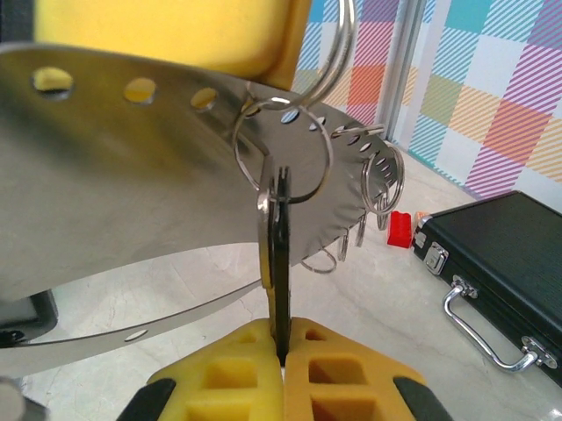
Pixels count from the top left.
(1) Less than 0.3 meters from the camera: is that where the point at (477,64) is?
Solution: No
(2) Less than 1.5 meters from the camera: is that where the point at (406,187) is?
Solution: Yes
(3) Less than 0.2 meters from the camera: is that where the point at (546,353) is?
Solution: No
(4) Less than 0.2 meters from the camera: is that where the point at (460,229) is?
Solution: No
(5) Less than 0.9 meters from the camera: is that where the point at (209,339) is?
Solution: Yes
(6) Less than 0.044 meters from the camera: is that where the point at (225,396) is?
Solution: No
